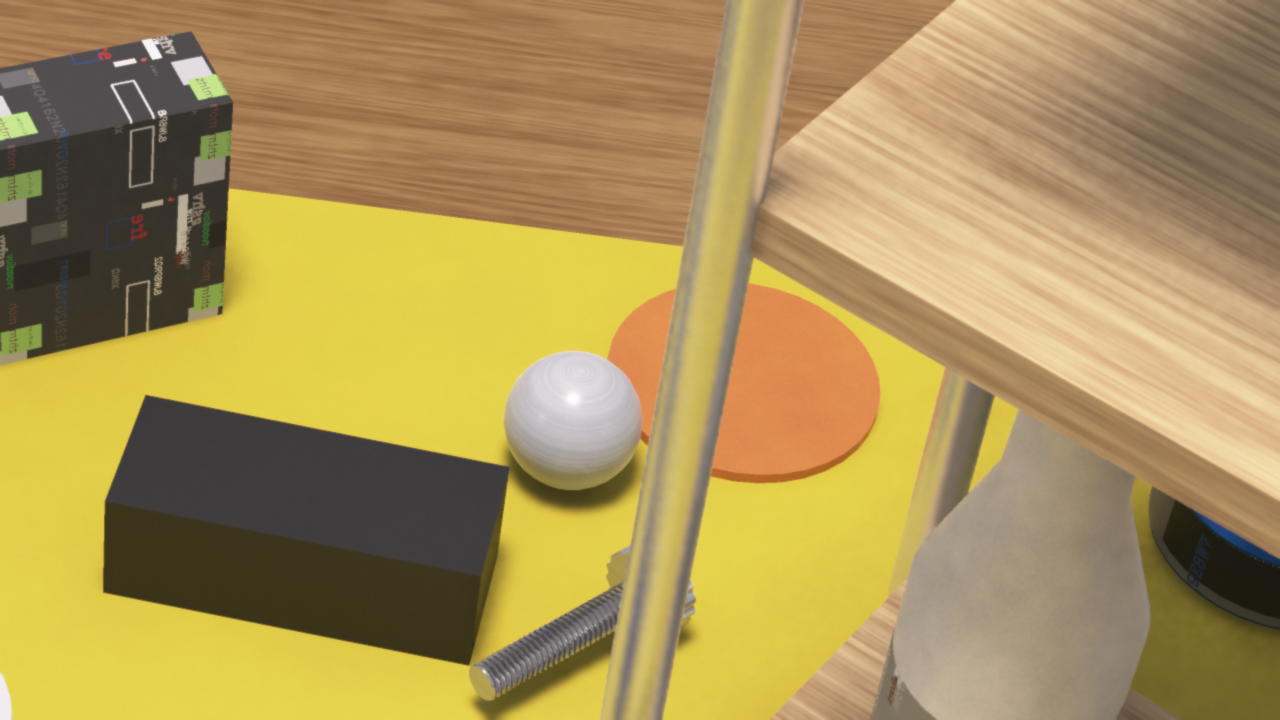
1. Estimate depth: the spot at (655, 446).
[A] 0.788 meters [B] 0.417 meters
A
2. Camera distance of the block seen at (303, 529)?
[A] 0.689 meters [B] 1.350 meters [C] 0.964 meters [D] 0.492 meters
C
3. The spot at (72, 298) — depth?
[A] 1.045 meters [B] 0.579 meters [C] 0.321 meters [D] 0.178 meters
A
4. At what distance from the camera does the ball seen at (573, 420) appear?
[A] 0.468 meters [B] 0.216 meters [C] 0.100 meters [D] 1.014 meters
D
